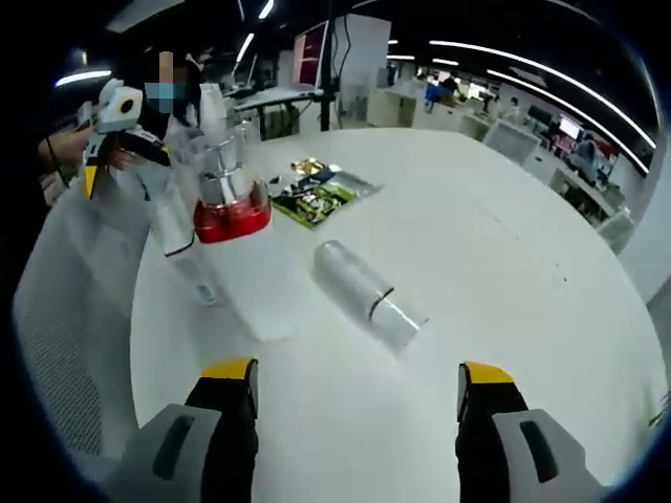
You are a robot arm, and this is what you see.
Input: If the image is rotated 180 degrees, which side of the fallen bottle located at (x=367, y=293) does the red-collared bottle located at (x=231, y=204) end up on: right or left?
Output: Right.
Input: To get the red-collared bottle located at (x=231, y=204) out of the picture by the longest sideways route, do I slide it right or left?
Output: Right.
